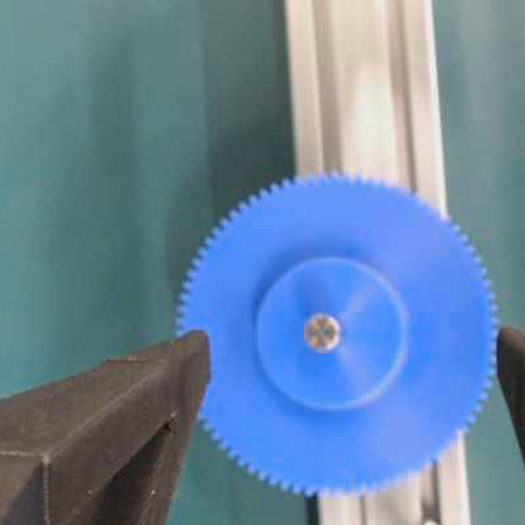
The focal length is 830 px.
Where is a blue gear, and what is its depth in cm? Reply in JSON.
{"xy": [337, 337], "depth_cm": 29.3}
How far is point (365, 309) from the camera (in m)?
0.310
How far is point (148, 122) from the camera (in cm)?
38.3
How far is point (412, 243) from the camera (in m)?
0.319
